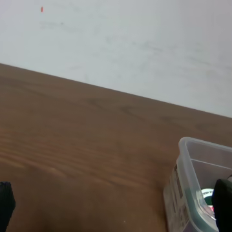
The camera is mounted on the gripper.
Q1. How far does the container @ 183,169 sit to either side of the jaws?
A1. 9.1 cm right

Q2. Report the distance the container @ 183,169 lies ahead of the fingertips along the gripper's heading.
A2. ~12.6 cm

